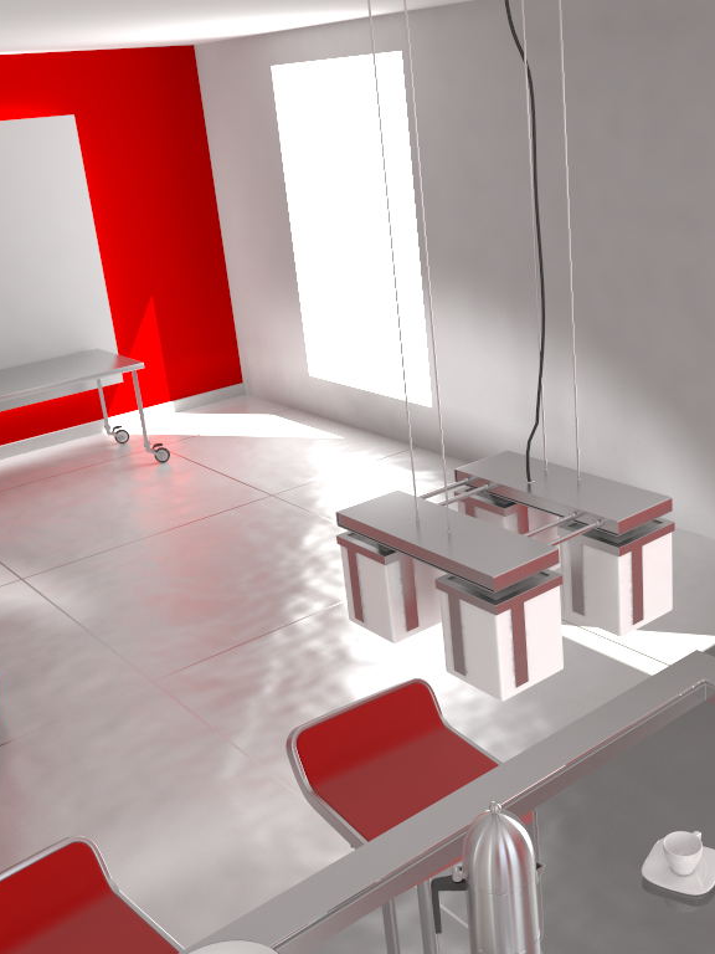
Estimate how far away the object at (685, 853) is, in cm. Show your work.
Opposite edges: (683, 831), (683, 876)
Real size ~ 7.3 cm
Apparent size = 876 - 831 = 45 px
Focal length ~ 1100 px
Depth = focal length * real size / apparent size = 1100 * 7.3 / 45 = 178.4 cm
